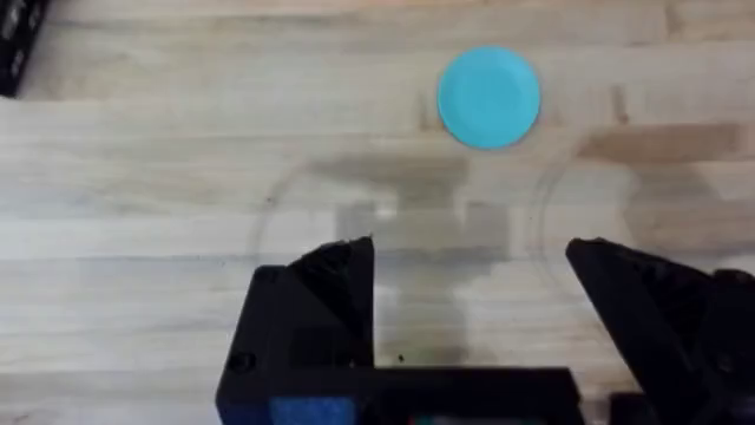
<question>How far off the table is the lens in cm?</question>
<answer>~49.9 cm</answer>
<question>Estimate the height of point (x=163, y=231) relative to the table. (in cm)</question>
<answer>~0.0 cm</answer>
